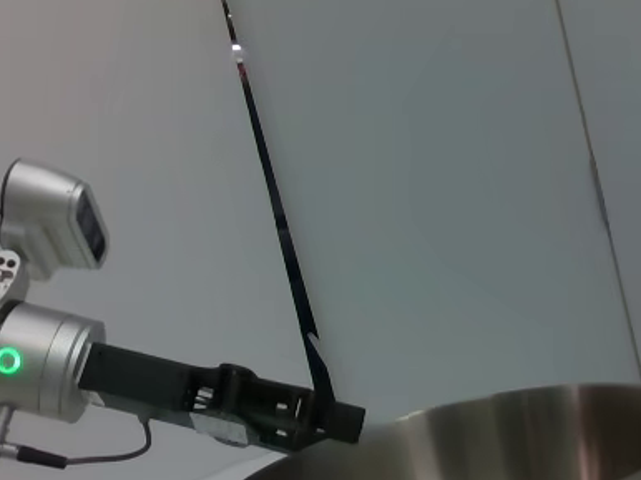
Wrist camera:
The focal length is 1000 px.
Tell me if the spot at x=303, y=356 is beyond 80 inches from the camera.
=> no
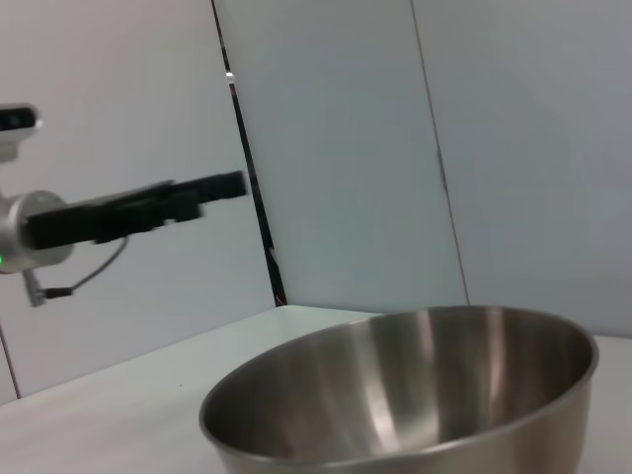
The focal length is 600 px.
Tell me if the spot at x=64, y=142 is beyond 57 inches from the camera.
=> no
